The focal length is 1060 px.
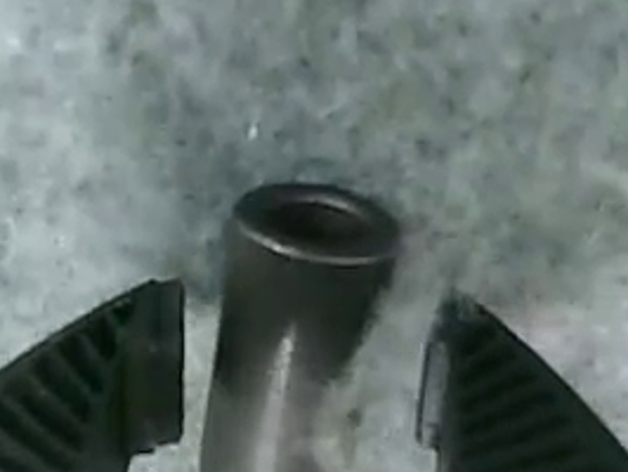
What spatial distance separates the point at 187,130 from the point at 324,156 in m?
0.015

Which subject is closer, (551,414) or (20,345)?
(551,414)

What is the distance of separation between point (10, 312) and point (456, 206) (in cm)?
5.4

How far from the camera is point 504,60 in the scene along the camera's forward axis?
0.371 feet

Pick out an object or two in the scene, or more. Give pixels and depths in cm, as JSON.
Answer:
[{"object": "dark metal sleeve", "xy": [293, 378], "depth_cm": 11.3}]

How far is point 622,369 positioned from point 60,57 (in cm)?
7.5

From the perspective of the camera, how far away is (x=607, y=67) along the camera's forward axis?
4.47 inches

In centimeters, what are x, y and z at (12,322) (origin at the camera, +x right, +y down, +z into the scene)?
(-3.6, 1.0, 12.8)

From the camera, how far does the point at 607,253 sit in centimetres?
12.4

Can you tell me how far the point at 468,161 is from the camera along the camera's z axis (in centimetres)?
11.9

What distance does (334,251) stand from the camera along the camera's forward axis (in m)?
0.105

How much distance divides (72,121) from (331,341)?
0.037 meters

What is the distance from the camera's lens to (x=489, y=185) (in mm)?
120

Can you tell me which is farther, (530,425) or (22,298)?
(22,298)

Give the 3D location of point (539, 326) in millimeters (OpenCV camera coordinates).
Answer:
(27, 11, 129)

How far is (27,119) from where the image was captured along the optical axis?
0.116 meters

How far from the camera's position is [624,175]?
0.392ft
